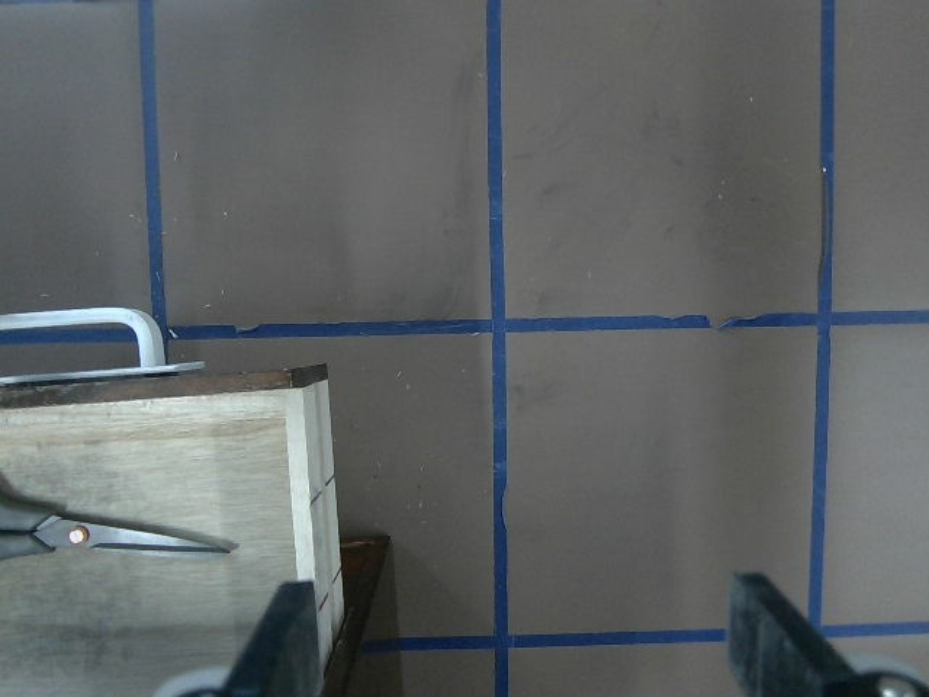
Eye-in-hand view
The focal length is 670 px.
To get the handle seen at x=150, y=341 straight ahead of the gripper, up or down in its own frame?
Up
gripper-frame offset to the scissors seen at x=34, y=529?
Left 9.5 in, down 2.2 in, forward 7.3 in
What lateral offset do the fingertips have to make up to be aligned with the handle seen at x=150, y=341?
Left 6.6 in
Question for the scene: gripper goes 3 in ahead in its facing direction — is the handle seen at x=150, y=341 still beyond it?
Yes
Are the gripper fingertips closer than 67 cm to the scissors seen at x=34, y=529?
Yes
